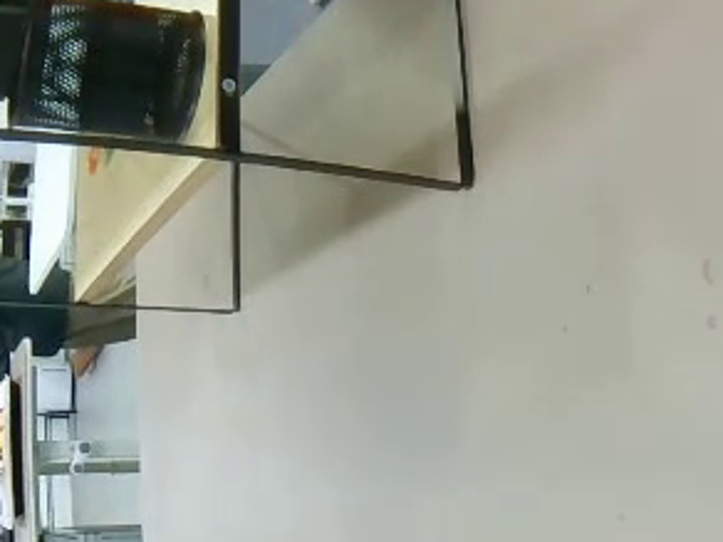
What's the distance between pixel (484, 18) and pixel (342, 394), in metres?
Roughly 0.298 metres in a straight line.

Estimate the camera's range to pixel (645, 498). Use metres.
Its depth is about 0.393 metres.

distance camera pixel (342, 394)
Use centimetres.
66.9 centimetres from the camera.

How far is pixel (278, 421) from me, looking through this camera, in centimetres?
77.3 centimetres.

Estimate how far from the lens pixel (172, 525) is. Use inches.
Close to 41.4 inches.

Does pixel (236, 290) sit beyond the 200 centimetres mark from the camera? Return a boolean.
false

